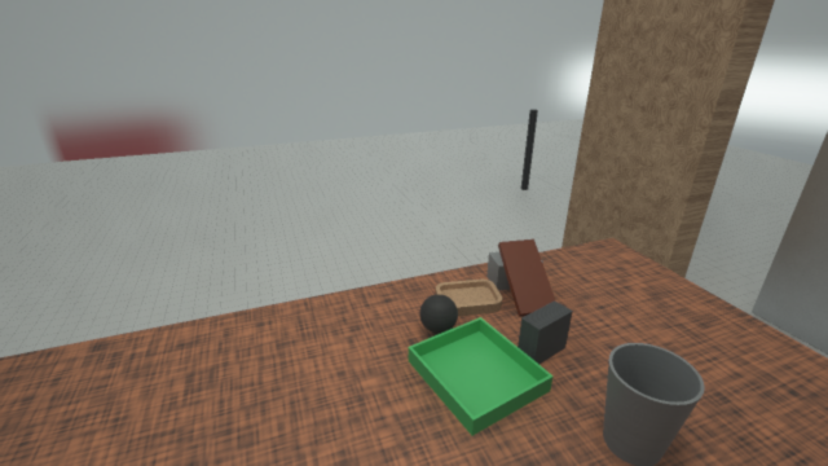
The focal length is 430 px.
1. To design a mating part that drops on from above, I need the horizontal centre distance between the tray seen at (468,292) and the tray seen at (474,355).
17 cm
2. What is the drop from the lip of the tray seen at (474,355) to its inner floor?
2 cm
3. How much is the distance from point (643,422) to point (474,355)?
22 cm
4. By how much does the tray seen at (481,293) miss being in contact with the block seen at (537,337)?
9 cm
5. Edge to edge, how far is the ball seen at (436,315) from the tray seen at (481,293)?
1 cm
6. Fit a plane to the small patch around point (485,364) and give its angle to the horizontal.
0°
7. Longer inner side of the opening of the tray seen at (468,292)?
9 cm
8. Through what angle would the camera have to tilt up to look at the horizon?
26°
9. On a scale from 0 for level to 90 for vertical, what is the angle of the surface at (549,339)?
90°
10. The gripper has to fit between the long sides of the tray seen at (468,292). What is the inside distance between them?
6 cm
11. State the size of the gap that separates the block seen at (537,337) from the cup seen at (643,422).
10 cm
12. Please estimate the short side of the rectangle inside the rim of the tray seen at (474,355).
12 cm
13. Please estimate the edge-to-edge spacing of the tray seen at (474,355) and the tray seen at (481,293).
4 cm
